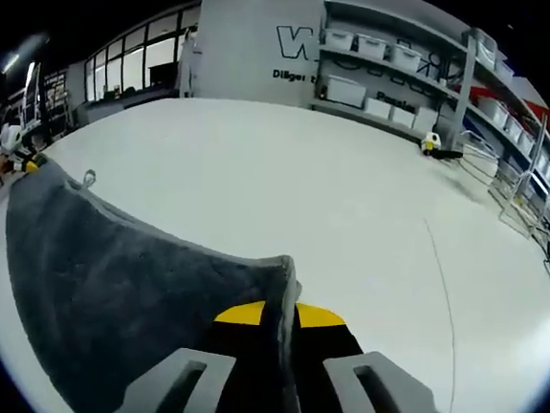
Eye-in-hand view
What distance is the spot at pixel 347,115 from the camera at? 205.5 cm
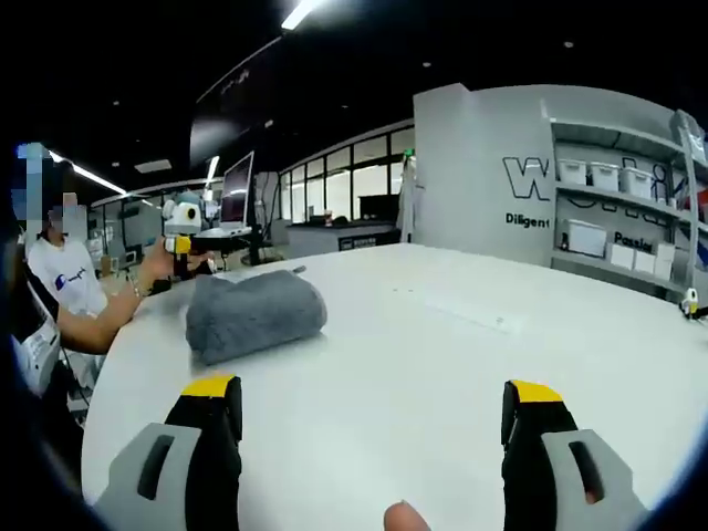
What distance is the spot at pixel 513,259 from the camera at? 215.9 cm
